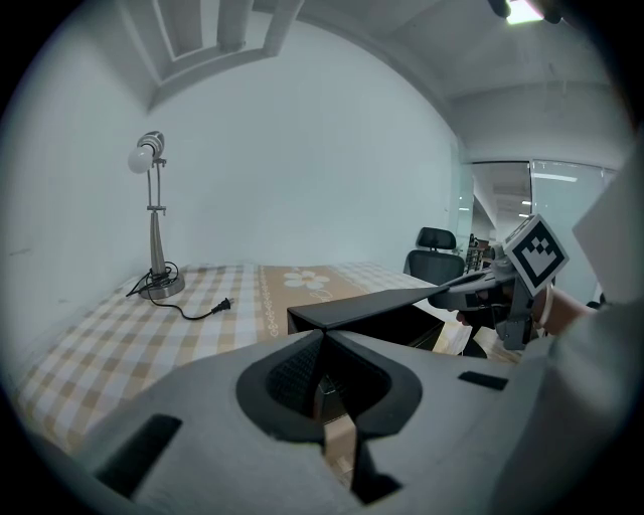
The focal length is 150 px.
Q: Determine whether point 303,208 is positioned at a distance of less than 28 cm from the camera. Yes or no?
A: No
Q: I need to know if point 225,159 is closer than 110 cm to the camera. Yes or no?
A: Yes
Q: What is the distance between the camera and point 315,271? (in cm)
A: Estimated at 66.9 cm.
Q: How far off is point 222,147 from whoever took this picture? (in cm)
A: It's roughly 46.4 cm from the lens.
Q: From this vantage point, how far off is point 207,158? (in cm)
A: That's 45.1 cm.
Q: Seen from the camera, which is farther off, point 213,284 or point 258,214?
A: That's point 258,214.
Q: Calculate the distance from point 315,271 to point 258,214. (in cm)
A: I'd say 34.8 cm.
